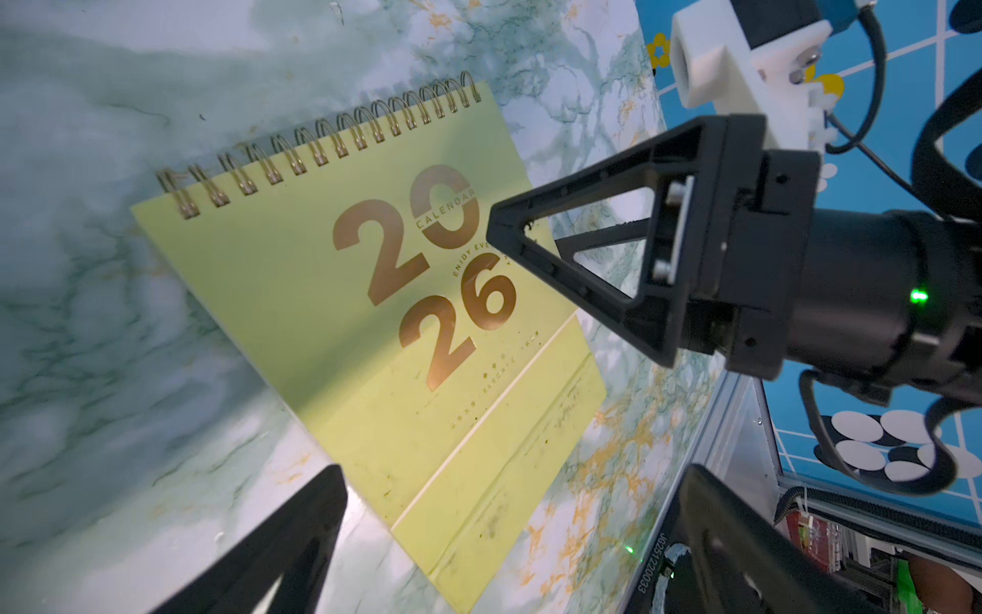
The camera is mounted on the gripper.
required lateral move for the yellow-green calendar - Left
depth at the yellow-green calendar - 6.4 in
